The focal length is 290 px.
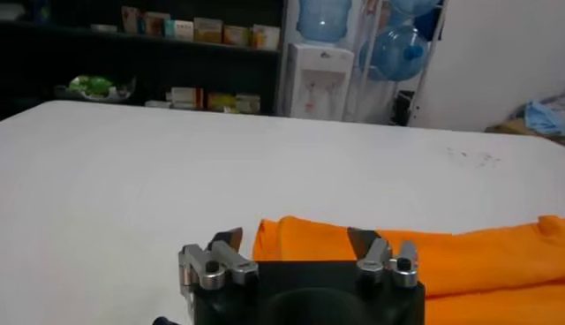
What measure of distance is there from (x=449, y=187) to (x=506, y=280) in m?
0.205

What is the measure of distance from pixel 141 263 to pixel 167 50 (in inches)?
66.28

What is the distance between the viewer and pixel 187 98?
1.701 m

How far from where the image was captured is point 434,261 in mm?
290

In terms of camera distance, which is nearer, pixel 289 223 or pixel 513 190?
pixel 289 223

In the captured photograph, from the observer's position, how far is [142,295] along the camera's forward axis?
0.237 meters

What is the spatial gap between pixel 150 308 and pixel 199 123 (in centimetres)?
41.6

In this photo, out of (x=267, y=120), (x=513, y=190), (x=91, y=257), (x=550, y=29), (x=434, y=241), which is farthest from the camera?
(x=550, y=29)

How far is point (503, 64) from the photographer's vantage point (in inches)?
76.34

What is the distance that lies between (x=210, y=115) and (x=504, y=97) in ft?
7.426

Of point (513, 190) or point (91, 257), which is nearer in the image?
point (91, 257)

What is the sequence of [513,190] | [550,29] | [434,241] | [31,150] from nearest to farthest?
[434,241] → [31,150] → [513,190] → [550,29]

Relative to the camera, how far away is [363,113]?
1.996 metres

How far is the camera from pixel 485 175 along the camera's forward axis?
51.6cm

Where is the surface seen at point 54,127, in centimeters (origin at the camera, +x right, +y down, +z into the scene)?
(-39.2, -6.8, 49.5)

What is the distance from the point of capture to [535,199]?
1.502ft

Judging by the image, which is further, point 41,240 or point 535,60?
point 535,60

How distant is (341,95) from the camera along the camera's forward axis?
1554mm

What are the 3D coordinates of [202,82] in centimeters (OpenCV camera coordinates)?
(-48.8, -51.4, 176.9)

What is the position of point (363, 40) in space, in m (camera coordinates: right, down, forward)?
(0.472, -0.743, 1.700)

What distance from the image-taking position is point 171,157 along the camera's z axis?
1.471 ft

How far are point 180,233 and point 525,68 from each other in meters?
2.533

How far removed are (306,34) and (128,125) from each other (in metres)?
1.198
